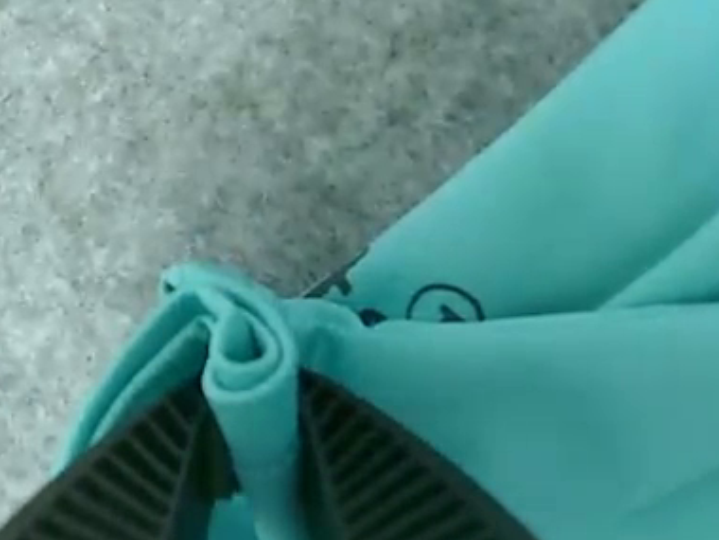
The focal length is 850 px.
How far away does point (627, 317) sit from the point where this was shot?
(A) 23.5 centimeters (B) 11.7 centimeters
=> B
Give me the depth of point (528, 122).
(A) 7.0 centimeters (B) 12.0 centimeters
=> B
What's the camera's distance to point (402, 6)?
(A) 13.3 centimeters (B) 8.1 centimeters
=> A
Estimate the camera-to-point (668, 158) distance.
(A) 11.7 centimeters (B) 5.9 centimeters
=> A
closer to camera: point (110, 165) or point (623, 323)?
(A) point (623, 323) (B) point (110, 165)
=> A
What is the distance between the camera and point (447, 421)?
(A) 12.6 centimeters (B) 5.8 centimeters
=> A
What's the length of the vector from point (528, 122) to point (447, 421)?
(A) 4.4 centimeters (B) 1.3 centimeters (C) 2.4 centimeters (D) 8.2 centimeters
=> A
